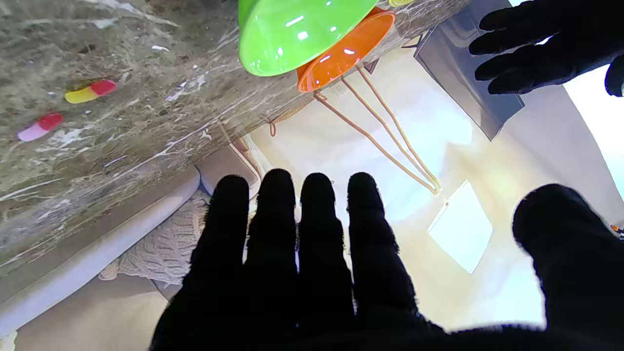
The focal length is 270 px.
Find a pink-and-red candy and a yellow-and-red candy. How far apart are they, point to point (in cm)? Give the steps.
Pink-and-red candy: pixel (38, 126), depth ≈ 19.4 cm
Yellow-and-red candy: pixel (90, 91), depth ≈ 19.5 cm
Offset across the image ≈ 4.7 cm
Depth offset = 19.5 − 19.4 = 0.1 cm
Total distance = √(offset across the image² + depth offset²) = √(4.7² + 0.1²) = 4.7 cm
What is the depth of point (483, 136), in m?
0.804
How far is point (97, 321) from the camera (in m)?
0.435
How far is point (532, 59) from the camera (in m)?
0.218
